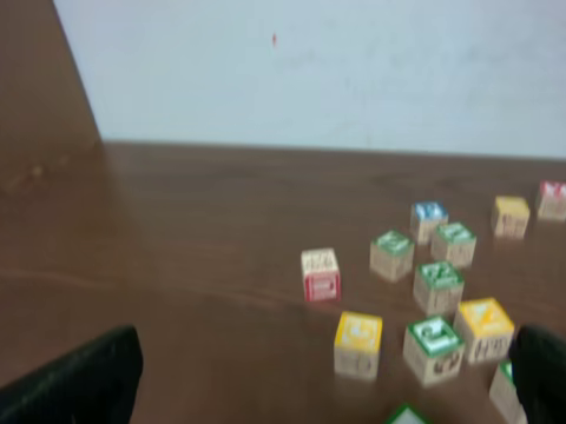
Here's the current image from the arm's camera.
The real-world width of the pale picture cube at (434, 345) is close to 4.4 centimetres.
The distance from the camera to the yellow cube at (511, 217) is 39.1 centimetres.
